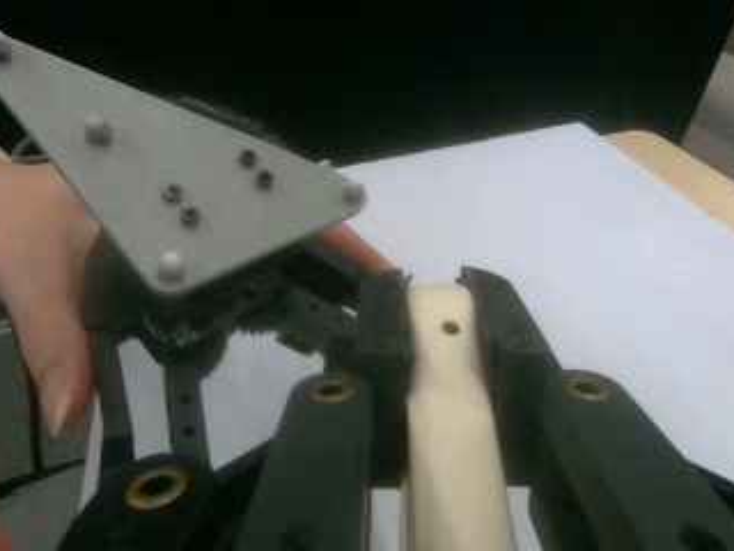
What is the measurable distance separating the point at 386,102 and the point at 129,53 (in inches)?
19.78

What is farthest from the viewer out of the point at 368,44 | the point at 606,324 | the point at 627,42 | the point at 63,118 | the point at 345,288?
the point at 627,42

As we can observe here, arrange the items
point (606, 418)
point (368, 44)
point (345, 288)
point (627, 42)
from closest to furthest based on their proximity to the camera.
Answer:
point (606, 418), point (345, 288), point (368, 44), point (627, 42)

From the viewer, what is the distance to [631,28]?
4.195 ft

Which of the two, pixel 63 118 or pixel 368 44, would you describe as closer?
pixel 63 118

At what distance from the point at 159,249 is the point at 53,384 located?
0.197 ft

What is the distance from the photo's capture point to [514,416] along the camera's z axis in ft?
0.25

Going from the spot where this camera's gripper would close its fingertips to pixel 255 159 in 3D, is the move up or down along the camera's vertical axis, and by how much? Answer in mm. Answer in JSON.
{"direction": "up", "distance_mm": 38}

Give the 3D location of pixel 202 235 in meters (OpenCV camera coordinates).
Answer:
(-0.042, -0.010, 0.129)

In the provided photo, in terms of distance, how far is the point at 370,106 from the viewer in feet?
3.45

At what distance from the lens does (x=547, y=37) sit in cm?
119.0

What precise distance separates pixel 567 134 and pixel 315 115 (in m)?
0.58

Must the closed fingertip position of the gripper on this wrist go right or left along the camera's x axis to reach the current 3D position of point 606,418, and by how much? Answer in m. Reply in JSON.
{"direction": "right", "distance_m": 0.017}

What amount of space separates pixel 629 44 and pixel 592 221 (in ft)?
3.83

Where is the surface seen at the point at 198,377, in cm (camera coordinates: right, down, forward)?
(-5.4, 3.3, 16.3)

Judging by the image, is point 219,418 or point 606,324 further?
point 606,324

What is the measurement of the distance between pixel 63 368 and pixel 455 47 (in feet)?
3.60

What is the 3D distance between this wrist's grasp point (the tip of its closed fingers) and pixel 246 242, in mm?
51

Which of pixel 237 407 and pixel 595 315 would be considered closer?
pixel 237 407

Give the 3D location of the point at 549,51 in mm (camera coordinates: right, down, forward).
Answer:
(456, -559, 1222)

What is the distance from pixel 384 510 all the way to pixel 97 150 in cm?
20.9

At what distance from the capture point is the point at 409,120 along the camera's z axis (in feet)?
3.69

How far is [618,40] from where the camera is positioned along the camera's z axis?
1328 mm

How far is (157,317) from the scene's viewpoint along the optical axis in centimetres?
15.8

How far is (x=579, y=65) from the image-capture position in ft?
4.26

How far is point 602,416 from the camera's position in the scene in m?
0.06

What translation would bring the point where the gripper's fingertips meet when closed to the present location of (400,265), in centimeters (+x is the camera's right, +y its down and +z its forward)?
(1.3, -1.5, 28.1)
